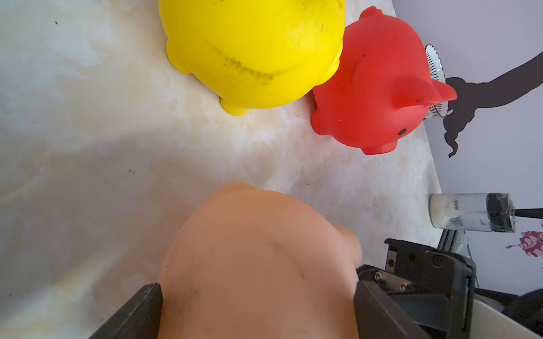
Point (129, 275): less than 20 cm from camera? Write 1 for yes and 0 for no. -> 1
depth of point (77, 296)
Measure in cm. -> 11.5 cm
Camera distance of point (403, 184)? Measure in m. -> 0.429 m
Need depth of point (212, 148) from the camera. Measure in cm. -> 17.7 cm
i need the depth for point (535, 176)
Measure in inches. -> 21.3 in
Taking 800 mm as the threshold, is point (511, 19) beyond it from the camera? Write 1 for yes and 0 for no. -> 0
